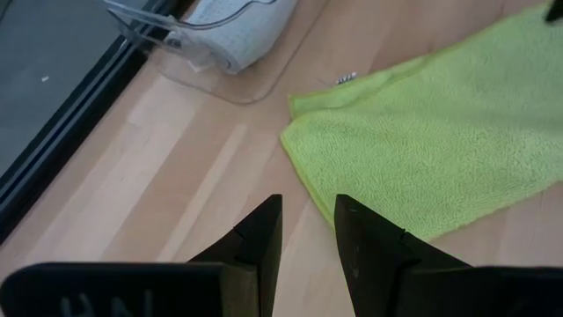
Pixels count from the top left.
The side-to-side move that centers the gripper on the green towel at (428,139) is 11.4 cm right.
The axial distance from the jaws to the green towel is 13.9 cm.
